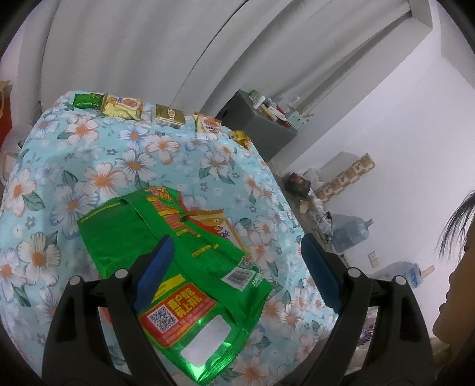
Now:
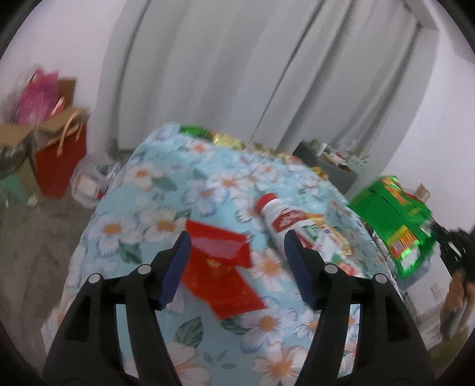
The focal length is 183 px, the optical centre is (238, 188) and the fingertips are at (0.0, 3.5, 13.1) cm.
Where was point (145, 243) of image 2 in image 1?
[28, 285]
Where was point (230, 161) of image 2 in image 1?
[115, 142]
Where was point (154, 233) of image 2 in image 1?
[32, 270]
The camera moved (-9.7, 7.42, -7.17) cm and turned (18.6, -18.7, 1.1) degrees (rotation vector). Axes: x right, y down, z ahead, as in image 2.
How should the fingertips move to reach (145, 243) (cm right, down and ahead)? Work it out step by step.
Match in image 1: (28, 285)
Lens distortion: too large to triangulate
Estimated depth ≈ 16.8 cm
Right of the camera ≈ -9.7 cm
Down from the camera ≈ 5.8 cm
From the fingertips = (right, down, depth) − fingertips = (-9.7, 5.8, 16.8) − (0.0, 3.5, 13.1) = (-9.7, 2.3, 3.7) cm
Between the fingers? no
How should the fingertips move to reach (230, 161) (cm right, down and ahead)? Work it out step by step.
Match in image 1: (115, 142)
Lens distortion: too large to triangulate
Estimated depth ≈ 38.0 cm
Right of the camera ≈ -1.7 cm
Down from the camera ≈ -5.8 cm
From the fingertips = (right, down, depth) − fingertips = (-1.7, -5.8, 38.0) − (0.0, 3.5, 13.1) = (-1.7, -9.3, 24.9) cm
Between the fingers? no
